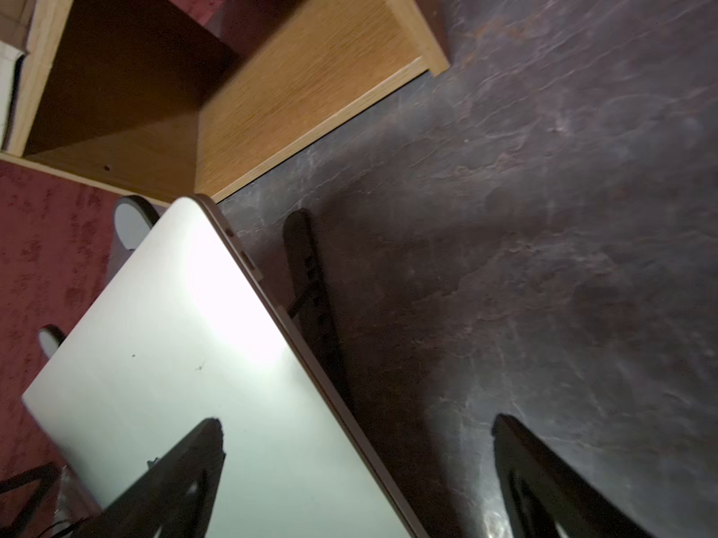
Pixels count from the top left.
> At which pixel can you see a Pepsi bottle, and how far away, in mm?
I can't see the Pepsi bottle here.
